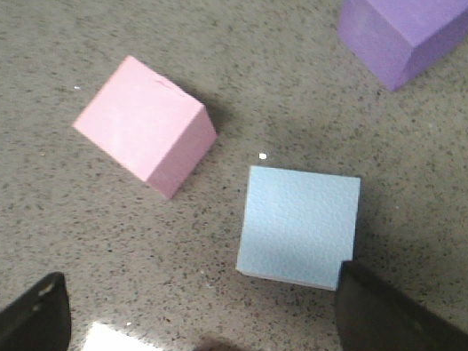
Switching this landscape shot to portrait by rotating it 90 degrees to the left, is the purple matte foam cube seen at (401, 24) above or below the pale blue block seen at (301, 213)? Above
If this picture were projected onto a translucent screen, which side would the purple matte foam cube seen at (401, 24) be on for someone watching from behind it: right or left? Left
